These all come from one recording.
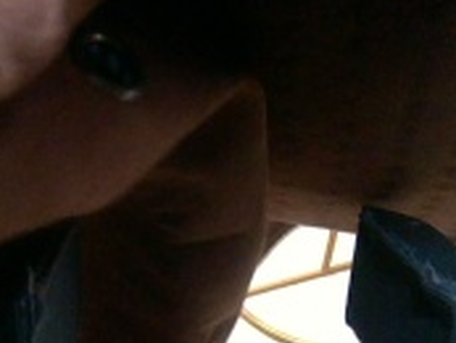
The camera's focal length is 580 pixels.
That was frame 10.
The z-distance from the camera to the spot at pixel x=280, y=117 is 10.3 cm.
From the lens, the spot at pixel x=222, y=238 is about 11.9 cm away.
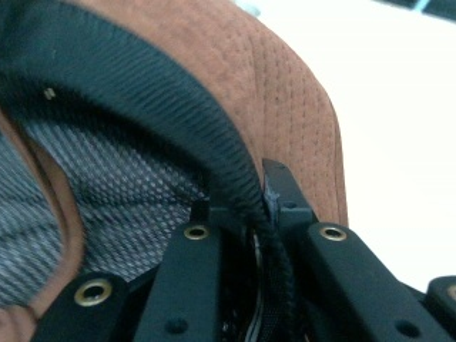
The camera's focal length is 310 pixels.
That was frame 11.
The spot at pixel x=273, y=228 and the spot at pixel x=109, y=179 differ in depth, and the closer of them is the spot at pixel x=273, y=228.
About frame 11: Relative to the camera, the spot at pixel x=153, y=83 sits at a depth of 9.5 cm.
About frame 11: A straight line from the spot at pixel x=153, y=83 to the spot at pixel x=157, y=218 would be 6.8 cm long.
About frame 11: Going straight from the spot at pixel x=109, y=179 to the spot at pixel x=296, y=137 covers 8.6 cm.
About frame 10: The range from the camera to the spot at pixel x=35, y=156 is 7.0 cm.
